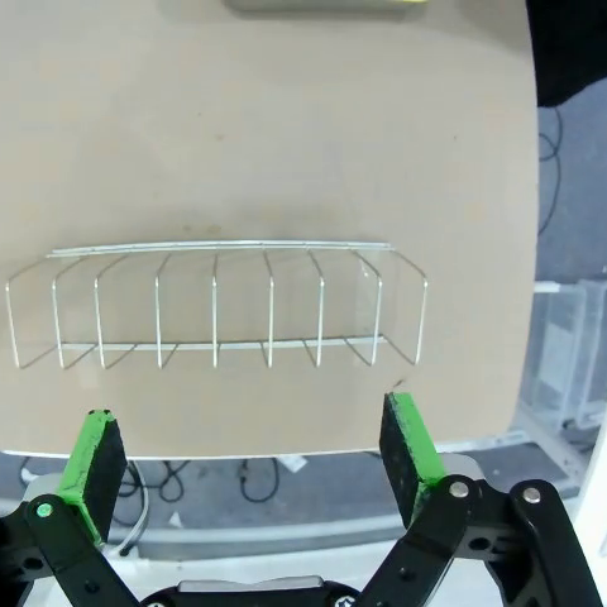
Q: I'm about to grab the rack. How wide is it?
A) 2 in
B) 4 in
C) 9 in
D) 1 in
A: B
